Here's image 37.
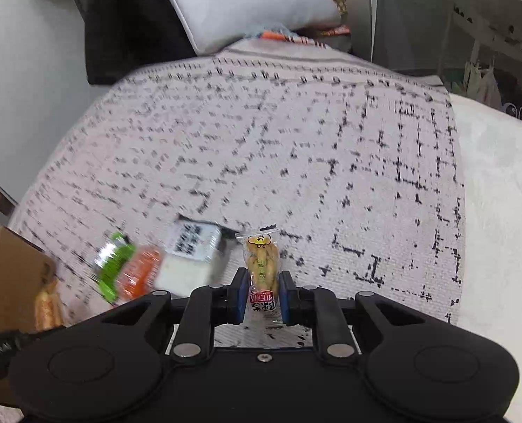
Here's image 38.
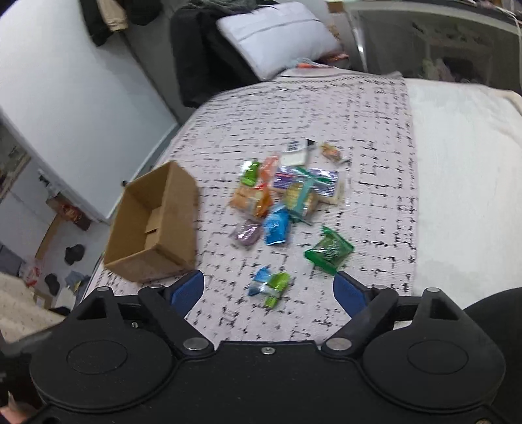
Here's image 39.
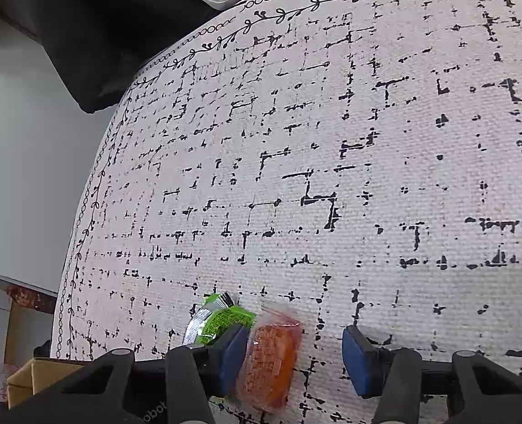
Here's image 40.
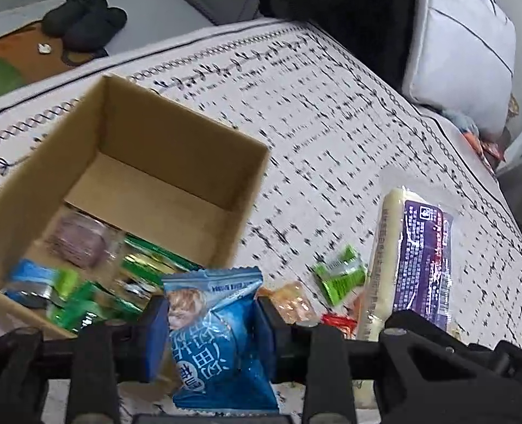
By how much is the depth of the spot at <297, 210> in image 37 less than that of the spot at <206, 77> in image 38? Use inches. 18.5 in.
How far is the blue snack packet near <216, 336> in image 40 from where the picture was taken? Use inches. 5.3 in.
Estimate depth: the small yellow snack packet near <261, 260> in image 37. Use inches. 5.5 in.
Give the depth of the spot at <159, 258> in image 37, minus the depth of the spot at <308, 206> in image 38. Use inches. -5.4 in.
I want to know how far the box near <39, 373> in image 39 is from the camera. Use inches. 7.6 in.
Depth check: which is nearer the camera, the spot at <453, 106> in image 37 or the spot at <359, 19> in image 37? The spot at <453, 106> in image 37.
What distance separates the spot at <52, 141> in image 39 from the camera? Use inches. 47.3 in.
